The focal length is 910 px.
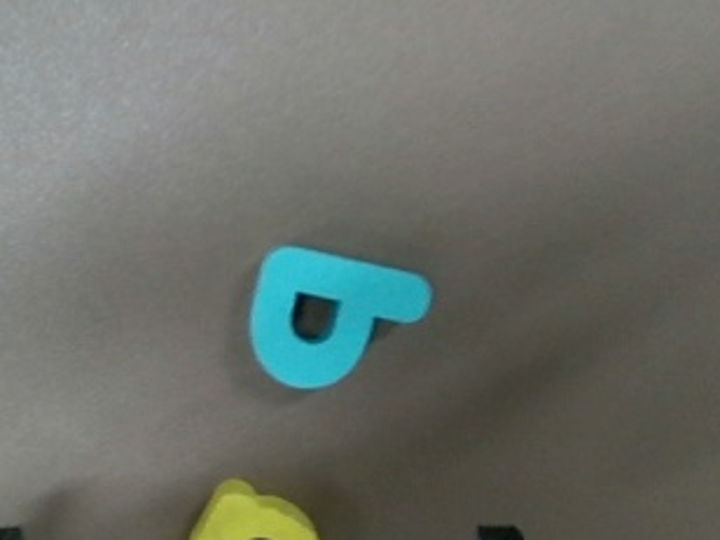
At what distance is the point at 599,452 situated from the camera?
19.1cm

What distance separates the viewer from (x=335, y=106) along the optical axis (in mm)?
176

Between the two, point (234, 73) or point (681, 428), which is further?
point (681, 428)

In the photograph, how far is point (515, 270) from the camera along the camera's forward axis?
0.18 m

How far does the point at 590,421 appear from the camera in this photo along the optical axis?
0.624 feet

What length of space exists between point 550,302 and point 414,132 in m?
0.04

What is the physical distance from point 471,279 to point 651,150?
4.6 centimetres

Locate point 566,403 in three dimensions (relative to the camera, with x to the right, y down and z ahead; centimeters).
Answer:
(4.2, 2.7, 18.9)

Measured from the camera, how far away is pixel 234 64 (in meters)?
0.17

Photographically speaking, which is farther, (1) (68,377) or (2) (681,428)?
(2) (681,428)

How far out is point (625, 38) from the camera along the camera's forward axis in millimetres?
184

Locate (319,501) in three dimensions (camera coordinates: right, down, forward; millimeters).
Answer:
(-8, 46, 182)

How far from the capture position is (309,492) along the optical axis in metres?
0.18

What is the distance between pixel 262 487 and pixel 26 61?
9.4 cm

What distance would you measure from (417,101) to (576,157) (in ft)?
0.11

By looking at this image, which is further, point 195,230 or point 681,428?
point 681,428

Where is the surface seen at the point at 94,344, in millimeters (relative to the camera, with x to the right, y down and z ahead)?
(-51, 14, 172)

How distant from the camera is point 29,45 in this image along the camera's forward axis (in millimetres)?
165

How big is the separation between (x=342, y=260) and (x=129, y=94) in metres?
0.05

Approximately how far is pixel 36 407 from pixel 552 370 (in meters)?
0.10

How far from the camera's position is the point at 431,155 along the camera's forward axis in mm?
180
